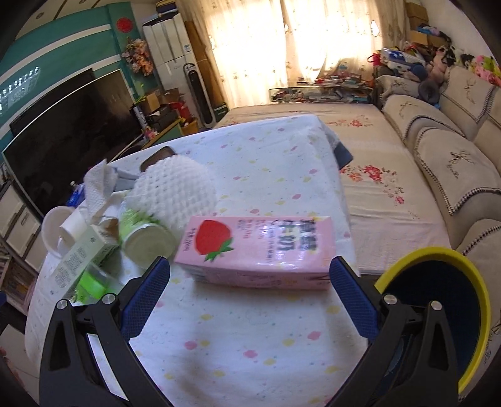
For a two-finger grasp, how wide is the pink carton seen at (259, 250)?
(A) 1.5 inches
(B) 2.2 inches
(B) 2.2 inches
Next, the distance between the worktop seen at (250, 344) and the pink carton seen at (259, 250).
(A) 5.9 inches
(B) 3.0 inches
(B) 3.0 inches
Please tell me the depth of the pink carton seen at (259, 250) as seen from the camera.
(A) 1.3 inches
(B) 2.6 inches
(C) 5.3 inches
(C) 5.3 inches
